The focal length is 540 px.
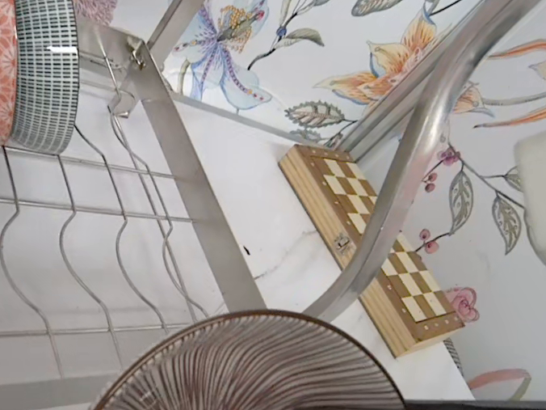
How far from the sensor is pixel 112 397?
0.147m

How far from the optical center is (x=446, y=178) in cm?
77.5

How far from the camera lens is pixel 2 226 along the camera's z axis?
1.078ft

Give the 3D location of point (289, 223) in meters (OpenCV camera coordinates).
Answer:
(0.013, 0.021, 0.592)

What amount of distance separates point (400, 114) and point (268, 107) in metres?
0.189

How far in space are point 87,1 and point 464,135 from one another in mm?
498

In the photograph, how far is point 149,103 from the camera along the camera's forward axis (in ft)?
1.465

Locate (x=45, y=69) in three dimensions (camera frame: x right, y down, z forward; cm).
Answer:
(-12.6, -6.9, 28.8)

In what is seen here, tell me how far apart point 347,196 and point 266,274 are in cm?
18.2

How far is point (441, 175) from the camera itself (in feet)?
2.559

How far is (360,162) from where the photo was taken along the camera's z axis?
2.816 ft

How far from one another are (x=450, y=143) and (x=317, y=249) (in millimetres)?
281

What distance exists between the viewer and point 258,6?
628mm

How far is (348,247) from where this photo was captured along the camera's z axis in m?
0.597

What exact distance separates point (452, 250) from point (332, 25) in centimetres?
30.6

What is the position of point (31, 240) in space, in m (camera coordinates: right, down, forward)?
(-0.160, 0.022, 0.337)

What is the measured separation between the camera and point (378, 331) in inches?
22.65

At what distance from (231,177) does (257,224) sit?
2.25 inches
